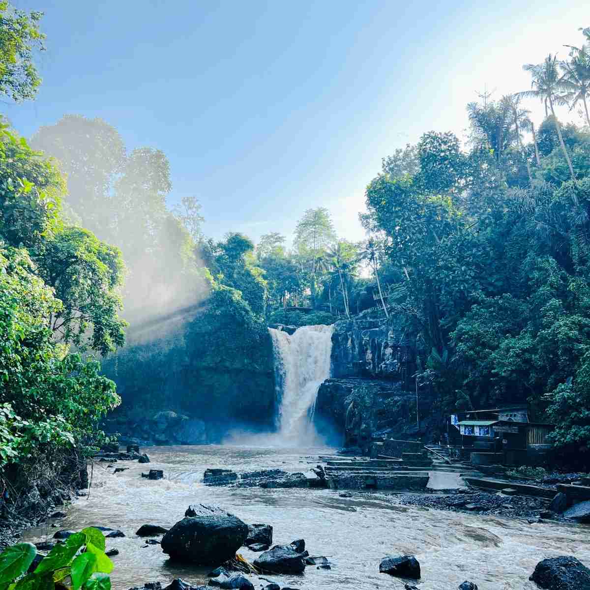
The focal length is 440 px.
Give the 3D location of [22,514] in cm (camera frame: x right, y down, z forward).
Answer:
(-561, 450, 901)

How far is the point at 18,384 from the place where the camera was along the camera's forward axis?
28.0 feet

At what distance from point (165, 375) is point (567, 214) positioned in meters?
30.8

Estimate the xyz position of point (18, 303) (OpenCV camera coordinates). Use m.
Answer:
(-5.17, 0.15, 8.20)

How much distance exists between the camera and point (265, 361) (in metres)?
38.2

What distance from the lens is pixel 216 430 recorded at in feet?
127

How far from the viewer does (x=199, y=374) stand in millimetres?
37906

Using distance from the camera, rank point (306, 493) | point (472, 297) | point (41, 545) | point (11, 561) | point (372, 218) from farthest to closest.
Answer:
point (372, 218) → point (472, 297) → point (306, 493) → point (41, 545) → point (11, 561)

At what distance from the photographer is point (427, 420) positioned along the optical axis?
27969 millimetres

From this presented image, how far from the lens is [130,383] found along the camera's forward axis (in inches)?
1382

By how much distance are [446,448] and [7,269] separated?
20.7m

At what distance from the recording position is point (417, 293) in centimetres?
3098

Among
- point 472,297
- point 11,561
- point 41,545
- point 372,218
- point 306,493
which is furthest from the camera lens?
point 372,218

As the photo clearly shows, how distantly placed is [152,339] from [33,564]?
31.0 meters

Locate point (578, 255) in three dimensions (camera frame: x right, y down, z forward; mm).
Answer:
(14762, -2036, 22812)

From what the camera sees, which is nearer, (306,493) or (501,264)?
(306,493)

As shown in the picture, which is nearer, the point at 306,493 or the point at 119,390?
the point at 306,493

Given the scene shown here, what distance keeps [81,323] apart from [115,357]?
1735cm

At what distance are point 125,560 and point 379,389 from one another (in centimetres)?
2626

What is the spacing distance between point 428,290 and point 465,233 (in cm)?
471

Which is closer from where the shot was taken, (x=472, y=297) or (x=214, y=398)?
(x=472, y=297)

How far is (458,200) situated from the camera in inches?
1559

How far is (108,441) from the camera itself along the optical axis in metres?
11.8
